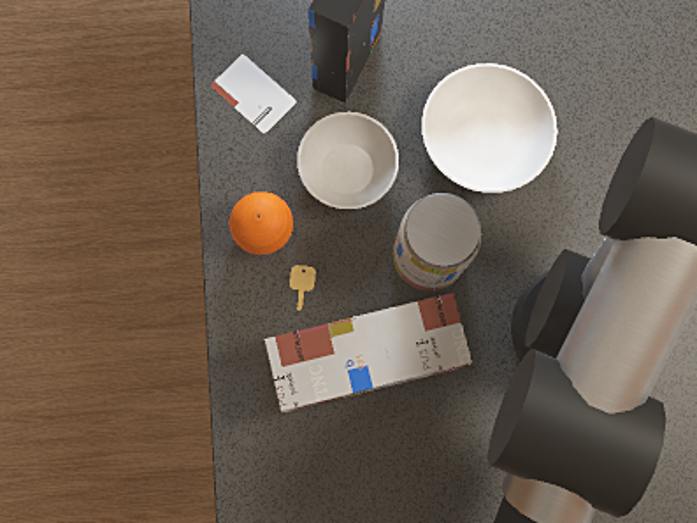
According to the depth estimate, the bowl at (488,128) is 1006 mm from the camera.
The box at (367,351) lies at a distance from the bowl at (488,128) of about 303 mm.
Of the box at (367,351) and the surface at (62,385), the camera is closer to the box at (367,351).
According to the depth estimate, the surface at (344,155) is 997 mm from the camera.
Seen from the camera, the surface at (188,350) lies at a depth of 1607 mm.
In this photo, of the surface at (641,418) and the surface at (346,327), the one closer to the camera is the surface at (641,418).
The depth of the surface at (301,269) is 973 mm.
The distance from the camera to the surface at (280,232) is 930 mm.
